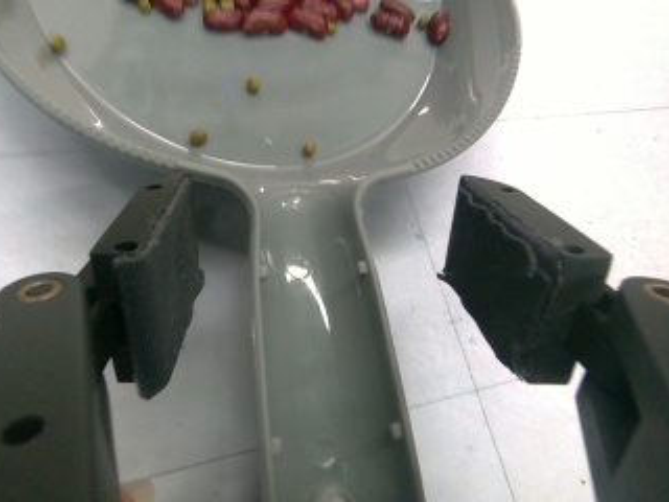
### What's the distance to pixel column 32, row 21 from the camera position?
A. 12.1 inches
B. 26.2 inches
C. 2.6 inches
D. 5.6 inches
D. 5.6 inches

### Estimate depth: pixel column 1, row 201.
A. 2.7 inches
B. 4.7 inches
B. 4.7 inches

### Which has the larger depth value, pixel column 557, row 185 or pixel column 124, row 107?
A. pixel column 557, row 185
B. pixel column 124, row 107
A. pixel column 557, row 185

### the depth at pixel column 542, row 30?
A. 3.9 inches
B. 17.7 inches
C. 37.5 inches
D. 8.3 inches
D. 8.3 inches

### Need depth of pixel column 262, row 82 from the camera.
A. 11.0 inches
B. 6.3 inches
B. 6.3 inches

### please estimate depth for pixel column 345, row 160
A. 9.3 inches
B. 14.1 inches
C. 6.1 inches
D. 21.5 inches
C. 6.1 inches

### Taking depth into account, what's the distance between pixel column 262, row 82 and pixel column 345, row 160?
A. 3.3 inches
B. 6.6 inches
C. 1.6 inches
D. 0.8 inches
C. 1.6 inches

